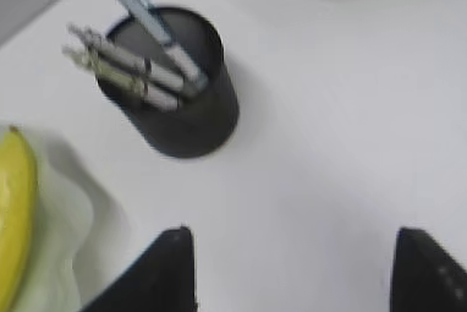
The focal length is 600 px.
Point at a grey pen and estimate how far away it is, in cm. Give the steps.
Pixel: (153, 96)
Edges: (64, 46), (177, 107)
Apparent size = √((177 − 64)² + (107 − 46)²) = 128 px
Actual size ≈ 7.4 cm
Distance = focal length × actual size / apparent size = 600 × 7.4 / 128 = 34.7 cm
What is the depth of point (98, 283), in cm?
42.3
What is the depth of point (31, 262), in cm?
41.4
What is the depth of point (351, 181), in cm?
44.0
